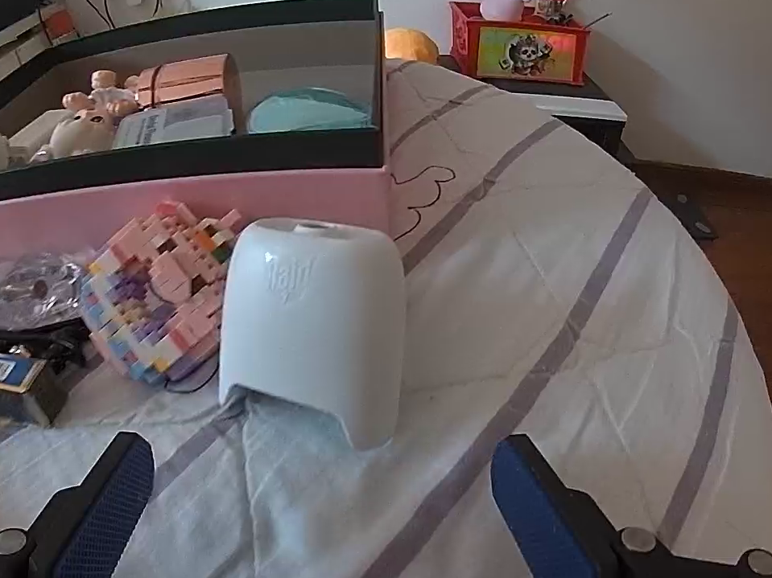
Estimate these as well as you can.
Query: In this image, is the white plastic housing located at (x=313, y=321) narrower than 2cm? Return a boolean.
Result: false
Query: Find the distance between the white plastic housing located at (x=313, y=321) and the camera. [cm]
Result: 11.8cm
